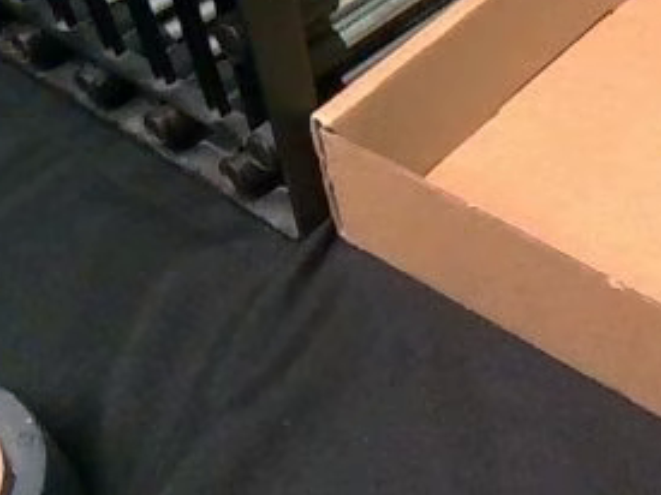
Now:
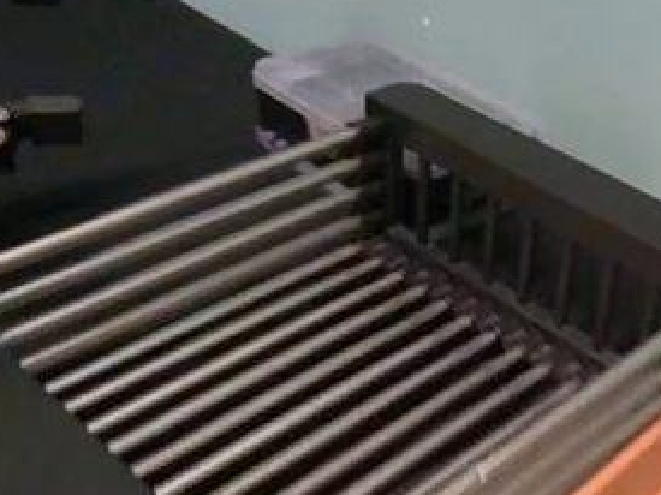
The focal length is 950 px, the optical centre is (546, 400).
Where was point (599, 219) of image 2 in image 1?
out of view
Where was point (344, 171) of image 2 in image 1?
out of view
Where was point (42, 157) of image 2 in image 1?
out of view
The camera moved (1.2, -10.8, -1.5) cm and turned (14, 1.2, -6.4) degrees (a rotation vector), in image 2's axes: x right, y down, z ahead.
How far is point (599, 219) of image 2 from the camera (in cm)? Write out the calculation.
In image 1: out of view, so can't triangulate
Depth ≈ 38.0 cm
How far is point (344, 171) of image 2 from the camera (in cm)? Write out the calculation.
In image 1: out of view, so can't triangulate
Depth ≈ 44.6 cm
